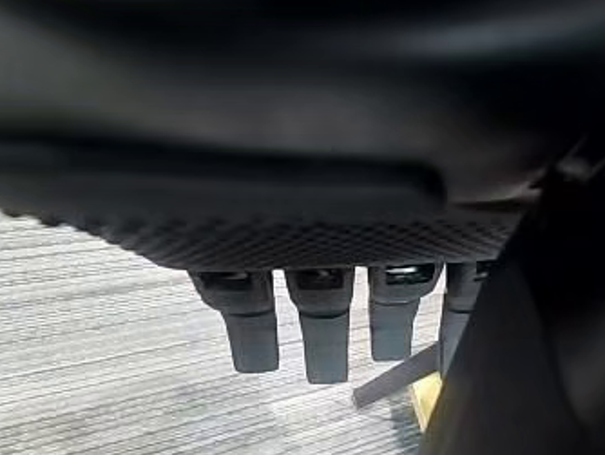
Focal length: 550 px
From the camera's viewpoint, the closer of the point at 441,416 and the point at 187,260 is the point at 441,416.
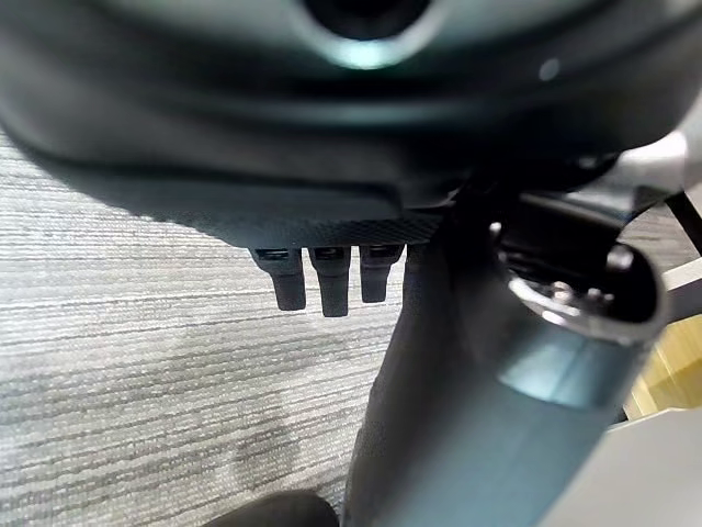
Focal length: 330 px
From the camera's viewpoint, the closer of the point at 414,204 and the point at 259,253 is the point at 414,204.
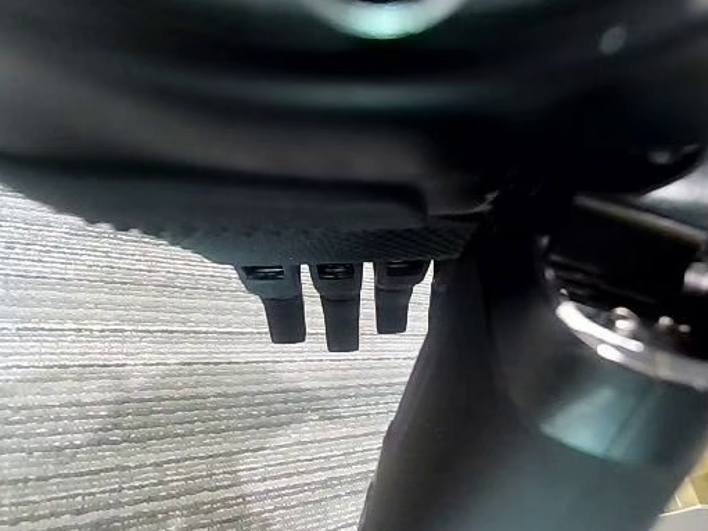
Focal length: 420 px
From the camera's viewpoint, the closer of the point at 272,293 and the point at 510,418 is the point at 510,418.
